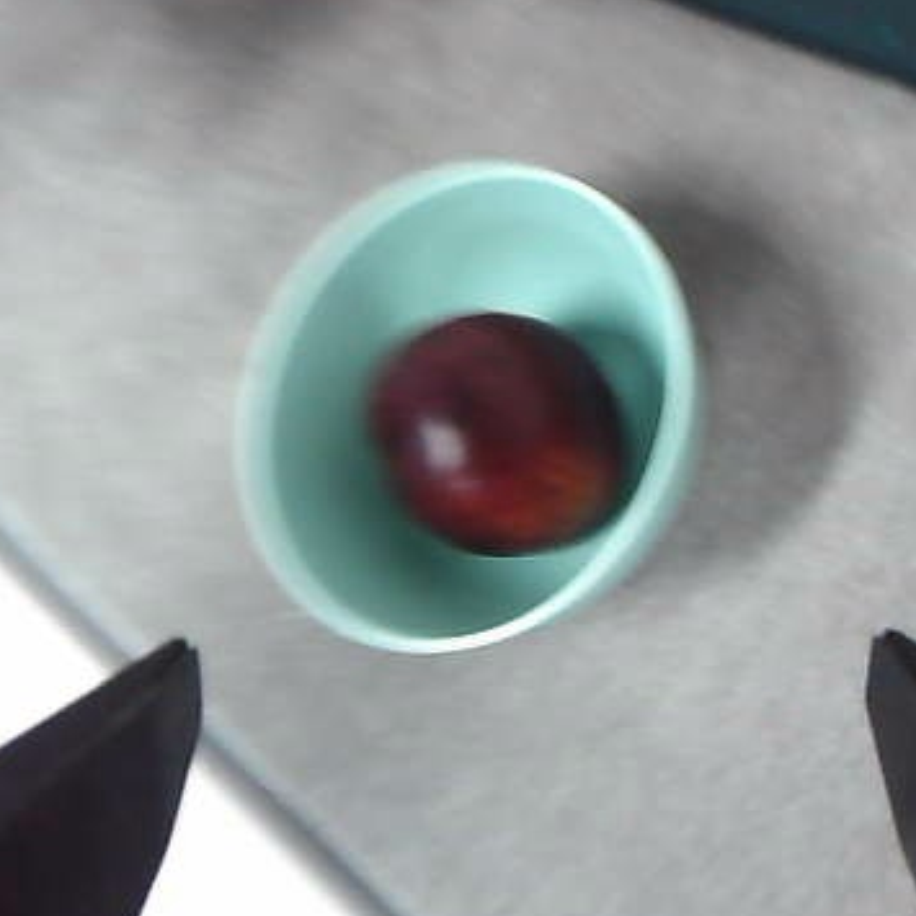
estimated width of the plum at (494, 411): 58 mm
the teal bowl at (488, 236) camera range: 296 mm
the plum at (494, 411) z distance from camera: 266 mm
the plum at (494, 411) to the teal bowl at (488, 236) dist: 54 mm
